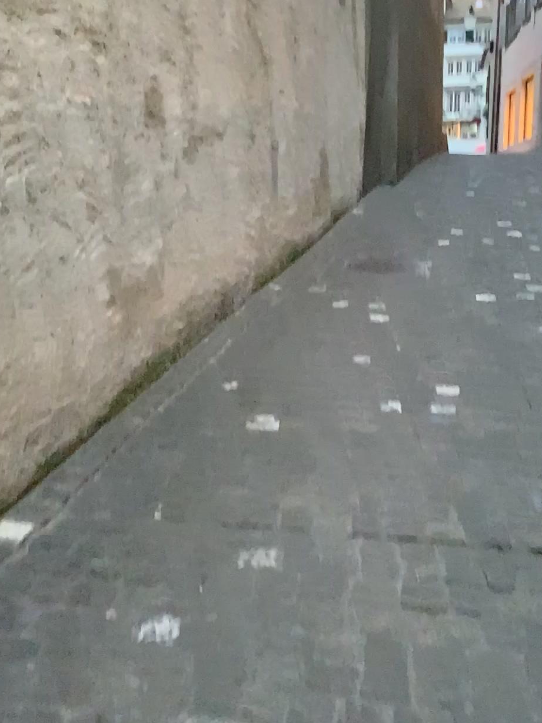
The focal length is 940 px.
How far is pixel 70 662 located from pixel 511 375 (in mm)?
2154

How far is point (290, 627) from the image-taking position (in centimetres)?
201

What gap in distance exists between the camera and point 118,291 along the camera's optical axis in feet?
10.3

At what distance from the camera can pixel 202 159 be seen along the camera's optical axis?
397cm

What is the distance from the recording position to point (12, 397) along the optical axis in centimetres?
249

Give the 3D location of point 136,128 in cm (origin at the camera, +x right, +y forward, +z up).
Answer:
(-47, 322, 81)

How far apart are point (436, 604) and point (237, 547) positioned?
50 centimetres

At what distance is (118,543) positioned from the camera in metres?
2.33

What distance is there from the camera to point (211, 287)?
417 centimetres

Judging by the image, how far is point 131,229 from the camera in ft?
10.6

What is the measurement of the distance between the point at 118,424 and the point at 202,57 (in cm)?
172

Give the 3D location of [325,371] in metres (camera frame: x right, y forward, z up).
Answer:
(0.21, 3.53, -0.04)

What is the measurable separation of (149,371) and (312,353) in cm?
67

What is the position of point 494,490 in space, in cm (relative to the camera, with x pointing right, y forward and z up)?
(62, 263, -36)

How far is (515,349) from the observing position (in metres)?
3.82

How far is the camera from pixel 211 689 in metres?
1.82
